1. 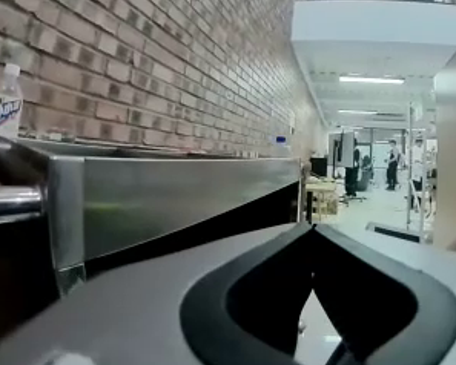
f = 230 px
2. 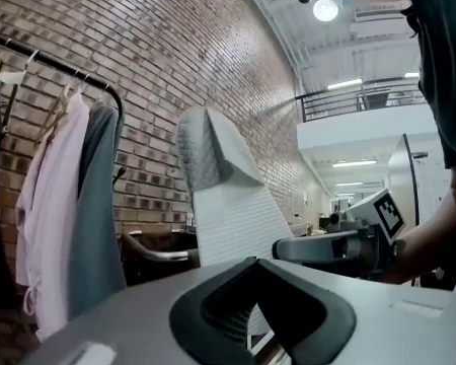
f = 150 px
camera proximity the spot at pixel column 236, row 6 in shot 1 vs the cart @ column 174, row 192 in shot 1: the cart @ column 174, row 192 in shot 1
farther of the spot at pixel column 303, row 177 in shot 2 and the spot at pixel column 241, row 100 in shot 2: the spot at pixel column 303, row 177 in shot 2
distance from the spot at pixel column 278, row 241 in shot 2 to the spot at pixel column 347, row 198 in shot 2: 6.0 m
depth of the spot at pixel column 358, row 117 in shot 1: 4.5 m
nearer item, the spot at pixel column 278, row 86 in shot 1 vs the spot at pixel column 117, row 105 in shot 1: the spot at pixel column 117, row 105 in shot 1
